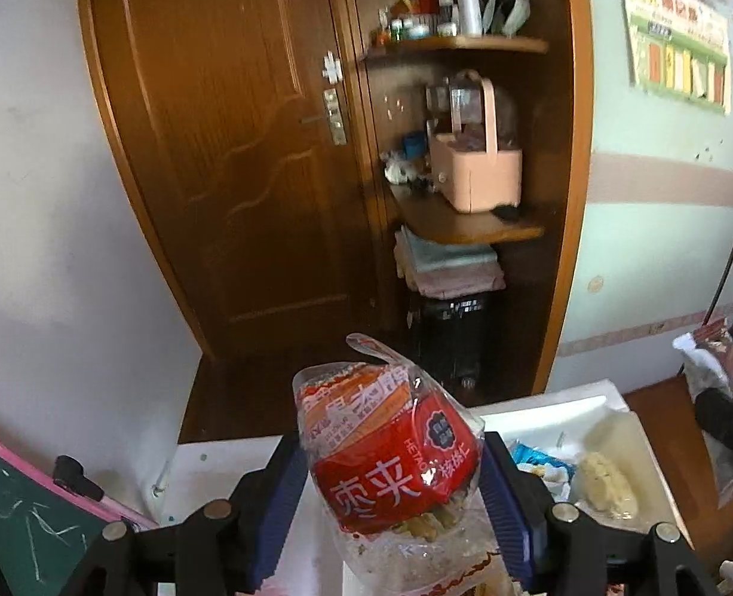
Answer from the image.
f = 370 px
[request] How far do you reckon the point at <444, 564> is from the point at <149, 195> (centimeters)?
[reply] 144.1 centimetres.
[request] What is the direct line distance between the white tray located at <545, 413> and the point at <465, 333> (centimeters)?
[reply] 80.1 centimetres.
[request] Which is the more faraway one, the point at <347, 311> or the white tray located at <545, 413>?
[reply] The point at <347, 311>.
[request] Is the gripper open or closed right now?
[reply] Its jaws are apart, partly open around a plastic package with a red label.
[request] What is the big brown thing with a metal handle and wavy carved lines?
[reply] A wooden door
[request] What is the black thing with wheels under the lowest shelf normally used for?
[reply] It looks like a suitcase, which is normally used for carrying clothes and belongings when travelling.
